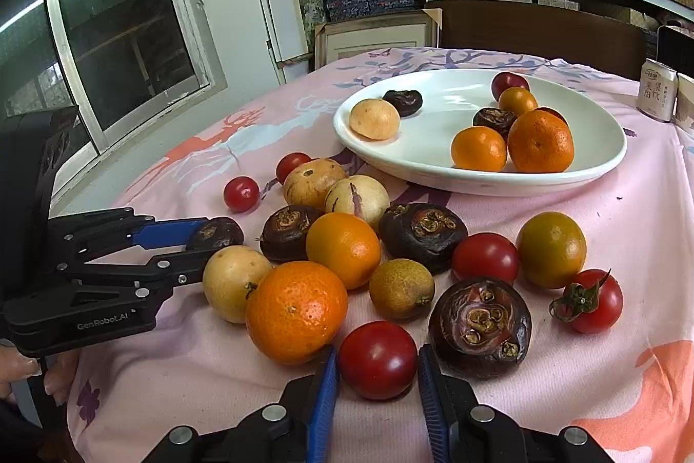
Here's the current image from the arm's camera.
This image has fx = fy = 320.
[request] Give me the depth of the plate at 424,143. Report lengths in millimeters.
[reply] about 248 mm
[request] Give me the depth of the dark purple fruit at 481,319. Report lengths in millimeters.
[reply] about 115 mm
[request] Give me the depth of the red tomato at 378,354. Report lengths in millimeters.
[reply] about 108 mm
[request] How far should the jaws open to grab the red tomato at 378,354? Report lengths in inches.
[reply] about 1.1 in
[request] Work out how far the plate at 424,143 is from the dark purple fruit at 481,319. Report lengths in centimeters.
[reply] about 18.5 cm
